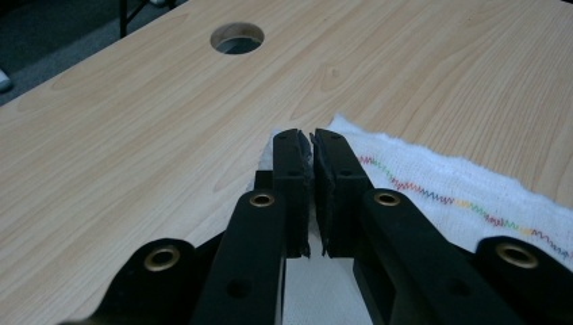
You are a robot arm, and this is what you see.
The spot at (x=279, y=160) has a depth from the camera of 95 millimeters.
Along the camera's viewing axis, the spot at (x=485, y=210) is 176 millimeters out.
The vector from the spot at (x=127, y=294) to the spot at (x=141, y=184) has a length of 146 millimeters.
